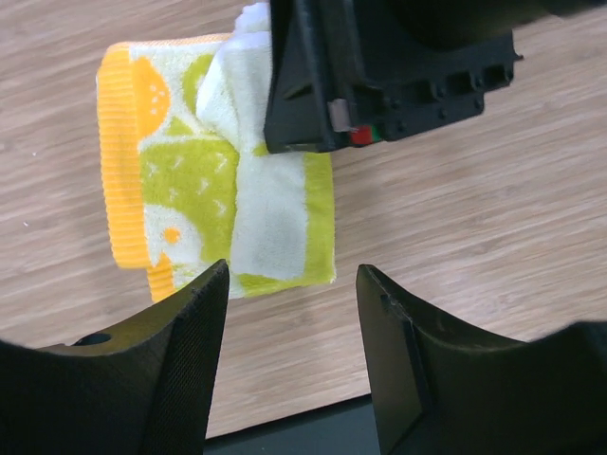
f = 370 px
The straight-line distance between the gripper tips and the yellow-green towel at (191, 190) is 8.6 centimetres.
